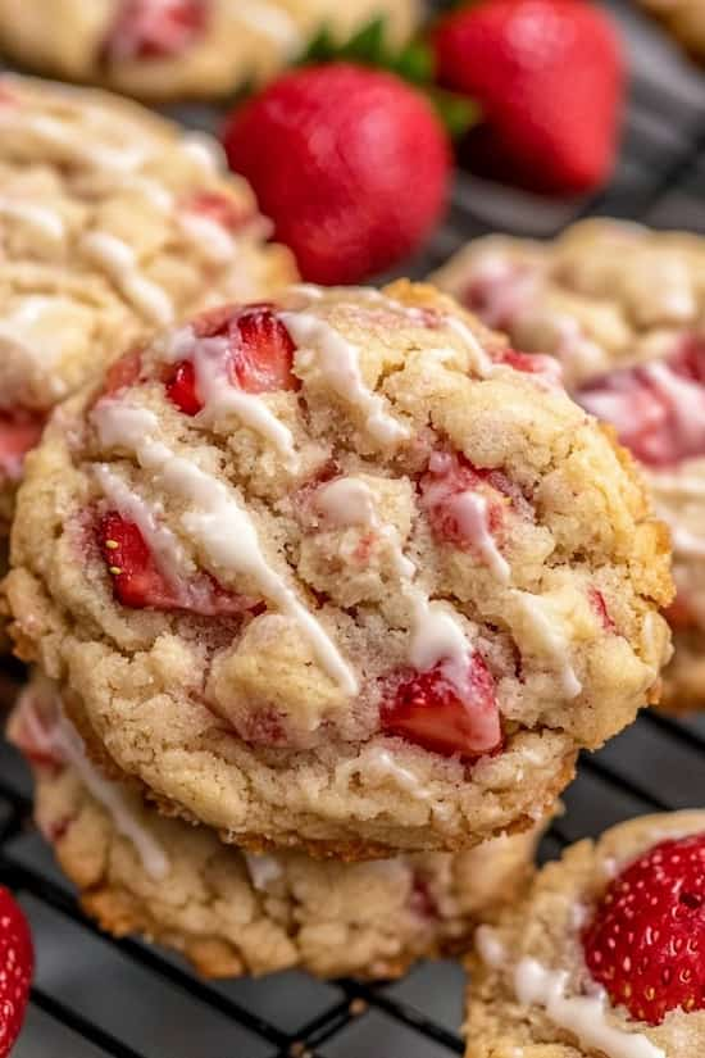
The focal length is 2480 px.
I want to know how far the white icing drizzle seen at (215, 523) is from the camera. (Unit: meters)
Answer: Looks like 0.271 meters.
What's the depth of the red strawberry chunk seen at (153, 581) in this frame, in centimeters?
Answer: I'd estimate 27.4 centimeters.
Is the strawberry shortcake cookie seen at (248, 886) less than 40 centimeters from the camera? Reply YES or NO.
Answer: YES.
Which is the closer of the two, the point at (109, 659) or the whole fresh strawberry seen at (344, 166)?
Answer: I'd say the point at (109, 659).
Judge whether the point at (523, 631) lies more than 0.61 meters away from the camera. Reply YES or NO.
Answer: NO.
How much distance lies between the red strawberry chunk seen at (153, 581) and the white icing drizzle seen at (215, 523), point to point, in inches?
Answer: I get 0.4 inches.
